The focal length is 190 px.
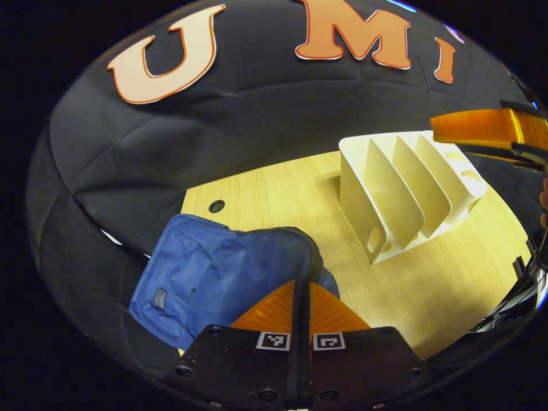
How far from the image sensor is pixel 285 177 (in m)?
0.591

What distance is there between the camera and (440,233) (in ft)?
1.046

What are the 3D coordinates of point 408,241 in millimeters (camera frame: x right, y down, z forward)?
(282, 87, 303)

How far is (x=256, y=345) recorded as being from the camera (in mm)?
57

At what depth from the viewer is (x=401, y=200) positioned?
0.998 feet

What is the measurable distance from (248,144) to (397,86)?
1.745 feet

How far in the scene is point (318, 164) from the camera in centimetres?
59.9

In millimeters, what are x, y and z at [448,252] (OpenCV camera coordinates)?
(428, 130, 282)

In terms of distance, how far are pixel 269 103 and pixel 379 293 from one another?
57.6 centimetres

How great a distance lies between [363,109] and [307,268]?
0.557 meters

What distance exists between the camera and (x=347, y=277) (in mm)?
336

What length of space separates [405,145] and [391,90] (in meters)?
0.255

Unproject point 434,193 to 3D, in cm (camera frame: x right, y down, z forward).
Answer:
(33.6, -3.4, 27.6)

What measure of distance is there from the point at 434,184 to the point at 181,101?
63.2 centimetres

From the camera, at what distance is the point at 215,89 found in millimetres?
347

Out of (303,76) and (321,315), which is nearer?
(321,315)

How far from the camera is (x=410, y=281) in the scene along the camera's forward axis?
0.280 meters

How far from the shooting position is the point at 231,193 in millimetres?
598

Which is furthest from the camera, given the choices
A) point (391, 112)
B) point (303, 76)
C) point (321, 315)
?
point (391, 112)

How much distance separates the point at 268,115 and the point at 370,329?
1.726ft

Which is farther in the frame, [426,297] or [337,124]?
[337,124]

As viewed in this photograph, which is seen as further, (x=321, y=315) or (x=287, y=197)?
(x=287, y=197)

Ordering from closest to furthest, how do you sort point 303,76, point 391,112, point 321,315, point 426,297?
point 321,315, point 426,297, point 303,76, point 391,112
